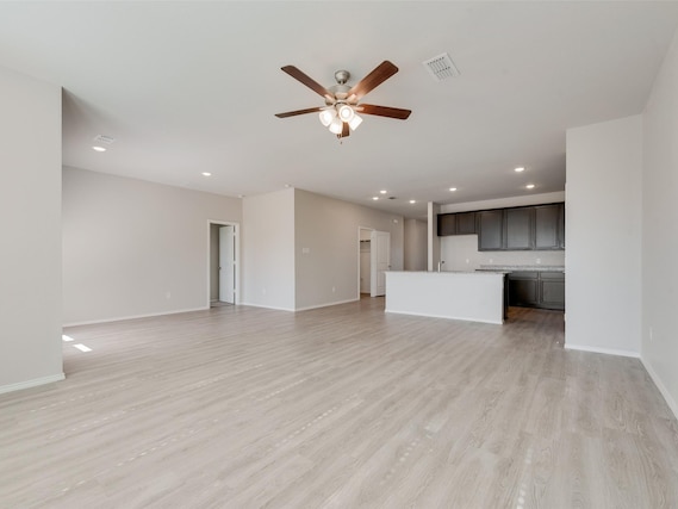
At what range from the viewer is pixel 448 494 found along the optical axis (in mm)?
1542

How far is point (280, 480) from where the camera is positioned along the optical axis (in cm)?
161

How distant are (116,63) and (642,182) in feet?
17.2

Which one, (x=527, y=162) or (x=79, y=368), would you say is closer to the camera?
(x=79, y=368)

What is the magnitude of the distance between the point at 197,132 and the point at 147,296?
3909 millimetres

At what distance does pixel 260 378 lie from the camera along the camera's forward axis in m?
2.99

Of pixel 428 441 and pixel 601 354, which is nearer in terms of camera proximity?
pixel 428 441

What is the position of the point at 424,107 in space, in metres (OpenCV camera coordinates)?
(0.87, -1.50, 3.28)

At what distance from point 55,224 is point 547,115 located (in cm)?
504

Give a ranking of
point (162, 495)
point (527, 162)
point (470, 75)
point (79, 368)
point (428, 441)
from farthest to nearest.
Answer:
point (527, 162) > point (79, 368) > point (470, 75) > point (428, 441) > point (162, 495)

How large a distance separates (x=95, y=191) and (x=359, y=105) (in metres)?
5.39

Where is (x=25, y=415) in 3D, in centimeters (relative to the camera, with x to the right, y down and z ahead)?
(-227, 116, 226)

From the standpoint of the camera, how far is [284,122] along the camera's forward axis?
358 centimetres

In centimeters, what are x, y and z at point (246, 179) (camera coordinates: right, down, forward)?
(-181, -146, 614)

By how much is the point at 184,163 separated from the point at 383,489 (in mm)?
5241

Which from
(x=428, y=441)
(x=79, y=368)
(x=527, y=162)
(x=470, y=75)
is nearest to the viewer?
(x=428, y=441)

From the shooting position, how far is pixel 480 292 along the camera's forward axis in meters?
5.75

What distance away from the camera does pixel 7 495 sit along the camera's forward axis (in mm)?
1501

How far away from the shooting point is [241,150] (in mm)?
4536

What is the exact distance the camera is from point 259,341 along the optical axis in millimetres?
4356

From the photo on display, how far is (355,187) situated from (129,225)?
4.54 meters

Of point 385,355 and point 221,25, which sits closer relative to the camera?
point 221,25

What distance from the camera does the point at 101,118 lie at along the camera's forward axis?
11.5ft
